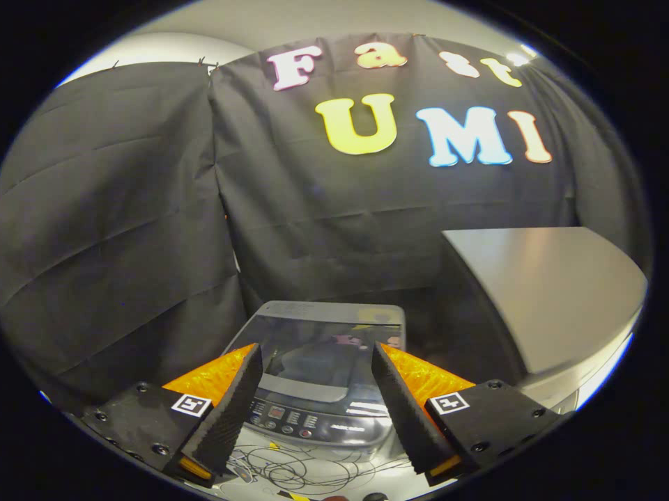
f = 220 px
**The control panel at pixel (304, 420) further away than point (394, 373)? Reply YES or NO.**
YES

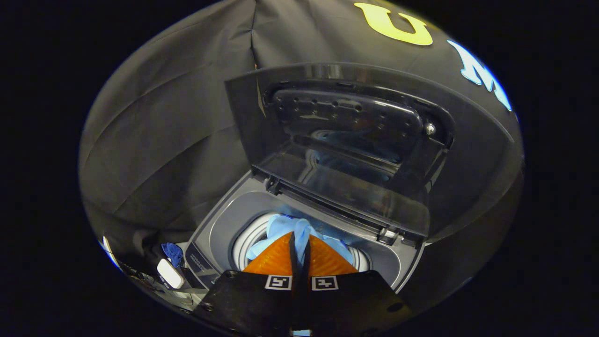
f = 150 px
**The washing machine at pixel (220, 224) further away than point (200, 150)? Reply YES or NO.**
NO

